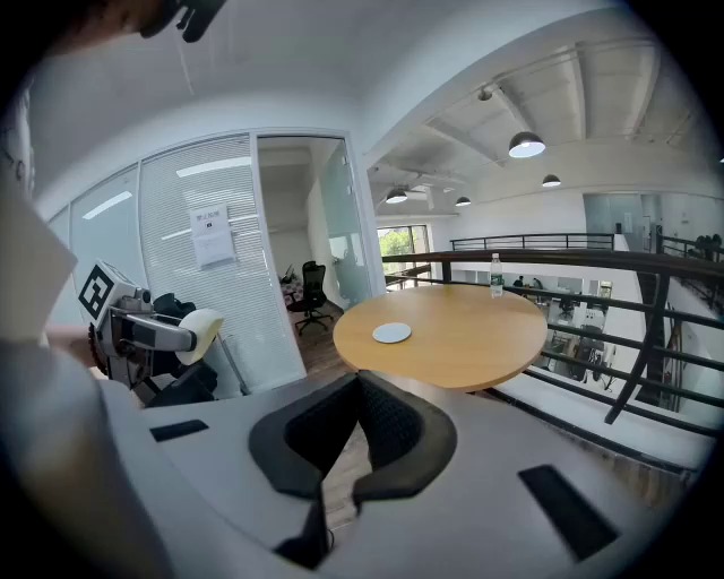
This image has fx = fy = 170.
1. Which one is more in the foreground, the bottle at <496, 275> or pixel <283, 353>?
Looks like the bottle at <496, 275>.
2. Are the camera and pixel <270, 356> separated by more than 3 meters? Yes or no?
No
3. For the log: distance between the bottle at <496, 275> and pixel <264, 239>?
About 1.62 meters apart.
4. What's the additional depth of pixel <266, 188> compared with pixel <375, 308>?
Estimated 2.47 meters.
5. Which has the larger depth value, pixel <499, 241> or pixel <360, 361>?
The farther one is pixel <499, 241>.
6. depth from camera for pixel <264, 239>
The depth is 1.27 meters.
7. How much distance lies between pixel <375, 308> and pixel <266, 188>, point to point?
Roughly 4.22 meters.
